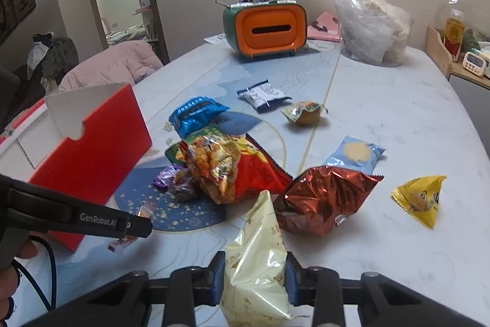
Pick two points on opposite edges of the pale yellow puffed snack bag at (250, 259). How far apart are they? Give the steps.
Actual size: about 3.0 cm
Edge pixels: (225, 261), (286, 257)
Size in pixels = sqrt((286 - 225)^2 + (261 - 257)^2) = 61 px
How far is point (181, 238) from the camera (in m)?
0.253
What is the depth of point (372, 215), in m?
0.251
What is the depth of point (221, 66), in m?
0.569
